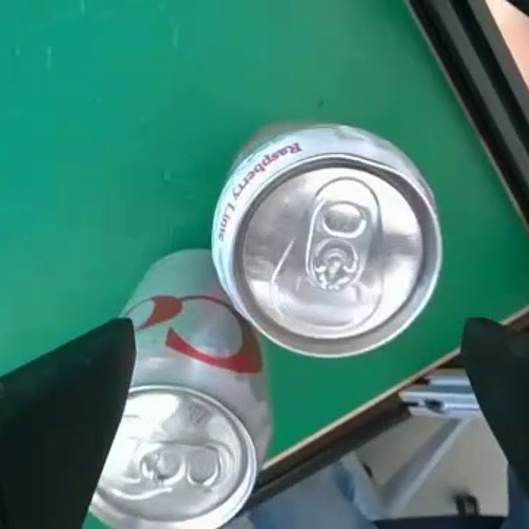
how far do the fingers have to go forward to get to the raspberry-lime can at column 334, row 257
~1.1 inches
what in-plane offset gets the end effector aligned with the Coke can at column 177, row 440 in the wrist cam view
1.4 inches left, then 1.7 inches down
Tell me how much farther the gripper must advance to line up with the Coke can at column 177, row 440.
~0.7 inches
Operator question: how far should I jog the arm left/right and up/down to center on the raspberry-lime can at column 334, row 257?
0.3 inches right, then 0.4 inches up
